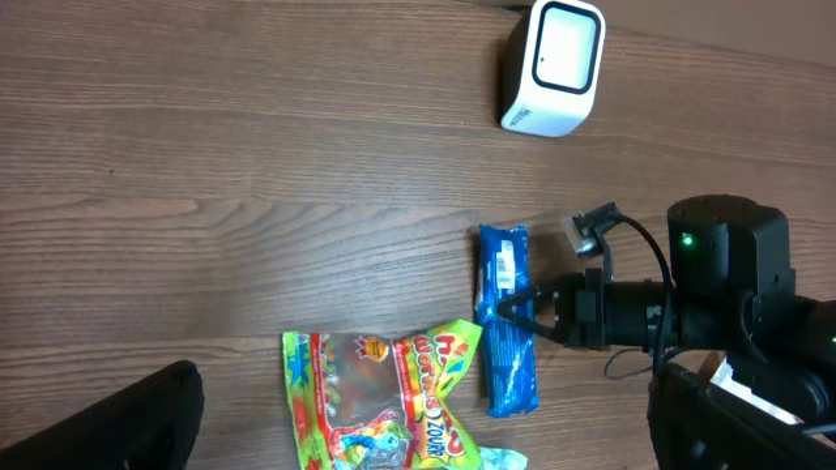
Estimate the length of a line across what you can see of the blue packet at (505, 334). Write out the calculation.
True size ≈ 17.8 cm
Edges: (498, 229), (511, 412)
Size in the image = sqrt((511 - 498)^2 + (412 - 229)^2) = 183 px
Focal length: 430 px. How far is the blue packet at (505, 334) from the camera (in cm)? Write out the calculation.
Distance from the camera = focal length * true size / size in the image = 430 * 17.8 / 183 = 41.8 cm
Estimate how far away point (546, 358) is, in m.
0.45
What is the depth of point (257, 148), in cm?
40.7
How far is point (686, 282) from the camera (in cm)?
32.4
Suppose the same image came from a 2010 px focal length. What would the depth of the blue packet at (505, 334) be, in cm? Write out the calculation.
Distance from the camera = focal length * true size / size in the image = 2010 * 17.8 / 183 = 195.5 cm
